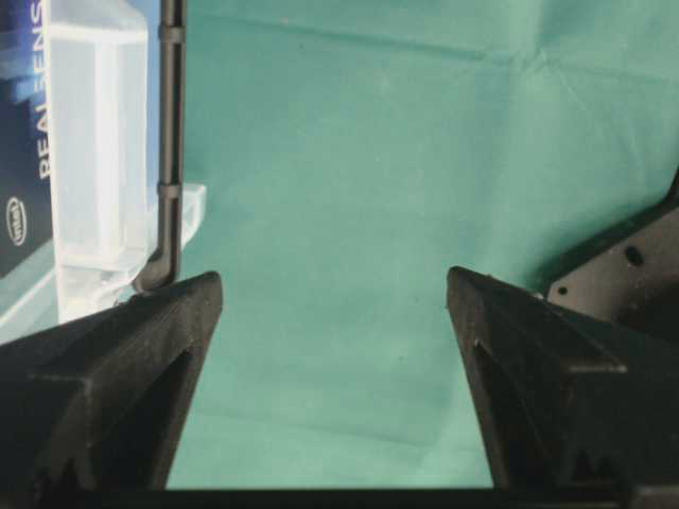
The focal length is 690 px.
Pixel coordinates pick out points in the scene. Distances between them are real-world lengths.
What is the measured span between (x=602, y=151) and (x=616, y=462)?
308mm

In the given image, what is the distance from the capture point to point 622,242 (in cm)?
36.0

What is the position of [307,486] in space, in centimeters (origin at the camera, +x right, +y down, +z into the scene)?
(-1.9, 14.8, 46.1)

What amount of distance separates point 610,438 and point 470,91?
294 millimetres

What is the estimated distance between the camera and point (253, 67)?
35.9 cm

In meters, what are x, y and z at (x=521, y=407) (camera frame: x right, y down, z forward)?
(0.034, 0.026, 0.124)

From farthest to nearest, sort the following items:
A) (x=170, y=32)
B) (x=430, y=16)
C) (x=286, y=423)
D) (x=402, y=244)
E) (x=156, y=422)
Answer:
(x=286, y=423)
(x=402, y=244)
(x=430, y=16)
(x=170, y=32)
(x=156, y=422)

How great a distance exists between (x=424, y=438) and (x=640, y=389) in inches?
14.34

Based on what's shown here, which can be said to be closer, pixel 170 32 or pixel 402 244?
pixel 170 32

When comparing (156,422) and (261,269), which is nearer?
(156,422)

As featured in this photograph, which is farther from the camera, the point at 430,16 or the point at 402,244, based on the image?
the point at 402,244

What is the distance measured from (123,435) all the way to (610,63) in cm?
31.3

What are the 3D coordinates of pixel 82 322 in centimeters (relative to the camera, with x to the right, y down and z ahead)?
(-4.2, 1.0, 11.5)

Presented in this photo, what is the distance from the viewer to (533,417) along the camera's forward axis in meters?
0.12

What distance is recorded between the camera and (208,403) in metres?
0.44

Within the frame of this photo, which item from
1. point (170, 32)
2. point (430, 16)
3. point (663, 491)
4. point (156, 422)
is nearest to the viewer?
point (663, 491)

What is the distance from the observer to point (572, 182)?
1.217 ft

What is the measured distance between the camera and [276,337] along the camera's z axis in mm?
419

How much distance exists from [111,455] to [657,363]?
8.6 centimetres

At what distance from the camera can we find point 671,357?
0.10m

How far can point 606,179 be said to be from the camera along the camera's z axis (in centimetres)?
36.9

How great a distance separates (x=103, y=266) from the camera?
21.5cm

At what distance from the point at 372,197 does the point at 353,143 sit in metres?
0.03
